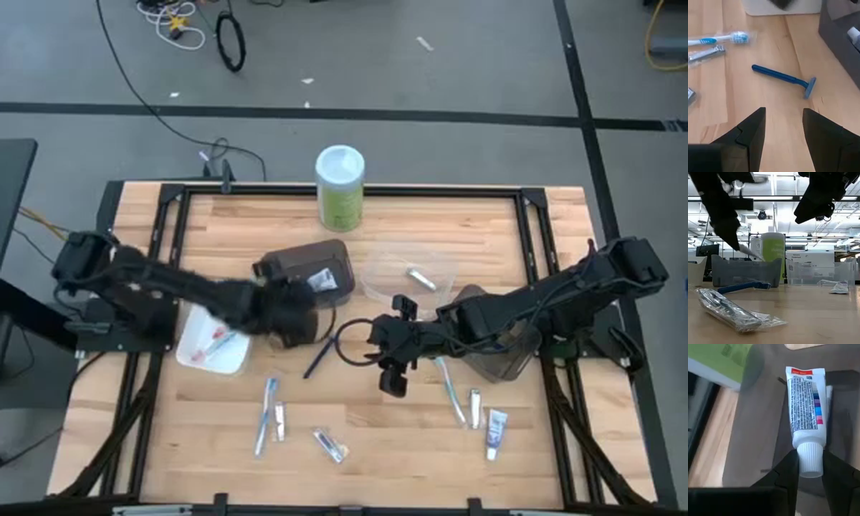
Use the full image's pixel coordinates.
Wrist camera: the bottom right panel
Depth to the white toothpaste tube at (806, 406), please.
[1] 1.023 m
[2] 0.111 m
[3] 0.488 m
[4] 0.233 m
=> [2] 0.111 m
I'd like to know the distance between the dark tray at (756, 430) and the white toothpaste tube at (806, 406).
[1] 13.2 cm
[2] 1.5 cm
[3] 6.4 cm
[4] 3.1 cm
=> [1] 13.2 cm
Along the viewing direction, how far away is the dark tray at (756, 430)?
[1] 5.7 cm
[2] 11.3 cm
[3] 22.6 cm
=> [3] 22.6 cm
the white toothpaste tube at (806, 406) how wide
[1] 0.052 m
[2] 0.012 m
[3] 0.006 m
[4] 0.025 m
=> [4] 0.025 m
